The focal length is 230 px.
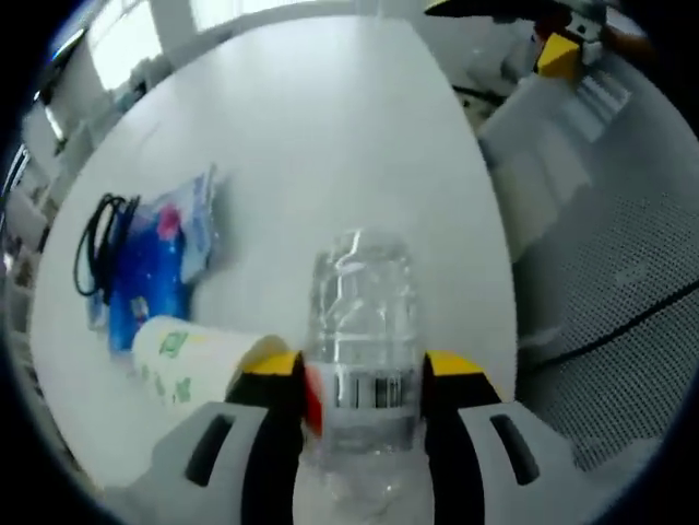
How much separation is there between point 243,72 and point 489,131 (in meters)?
0.52

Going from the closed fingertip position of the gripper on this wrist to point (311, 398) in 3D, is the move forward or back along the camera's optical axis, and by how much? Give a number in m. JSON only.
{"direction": "back", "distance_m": 0.045}

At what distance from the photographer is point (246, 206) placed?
17.8 cm

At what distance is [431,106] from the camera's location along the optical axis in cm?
25.3

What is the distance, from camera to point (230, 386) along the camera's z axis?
7.3 cm

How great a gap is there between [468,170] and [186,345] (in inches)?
10.15

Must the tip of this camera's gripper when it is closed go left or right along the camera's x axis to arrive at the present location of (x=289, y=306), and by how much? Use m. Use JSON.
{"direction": "left", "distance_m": 0.042}

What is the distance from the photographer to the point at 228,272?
0.500 feet

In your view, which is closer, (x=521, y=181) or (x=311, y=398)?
(x=311, y=398)

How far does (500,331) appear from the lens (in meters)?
0.13

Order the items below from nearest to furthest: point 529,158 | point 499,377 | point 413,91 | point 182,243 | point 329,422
point 329,422 → point 499,377 → point 182,243 → point 529,158 → point 413,91

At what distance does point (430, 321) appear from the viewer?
13.9cm

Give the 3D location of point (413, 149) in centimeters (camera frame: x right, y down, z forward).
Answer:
(5.4, -10.7, 20.9)

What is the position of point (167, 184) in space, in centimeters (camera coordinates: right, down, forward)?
(-23.1, -8.8, 19.9)

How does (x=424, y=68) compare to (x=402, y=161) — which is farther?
(x=424, y=68)

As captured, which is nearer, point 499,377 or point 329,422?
point 329,422

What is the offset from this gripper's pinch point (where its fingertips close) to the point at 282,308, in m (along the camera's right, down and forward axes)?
(-0.047, -0.017, 0.018)

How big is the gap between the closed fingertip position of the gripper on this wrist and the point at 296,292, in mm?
52

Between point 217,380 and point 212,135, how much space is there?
0.30 m

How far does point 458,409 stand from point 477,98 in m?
2.65

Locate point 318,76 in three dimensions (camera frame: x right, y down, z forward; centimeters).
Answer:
(-6.9, -30.6, 30.2)

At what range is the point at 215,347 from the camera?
8.7 centimetres

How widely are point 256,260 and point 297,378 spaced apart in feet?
0.32

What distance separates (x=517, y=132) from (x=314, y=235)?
23.8cm

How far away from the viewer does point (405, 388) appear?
0.08 meters

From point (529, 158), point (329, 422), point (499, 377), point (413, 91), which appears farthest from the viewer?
point (413, 91)

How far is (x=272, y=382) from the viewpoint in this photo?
78 millimetres
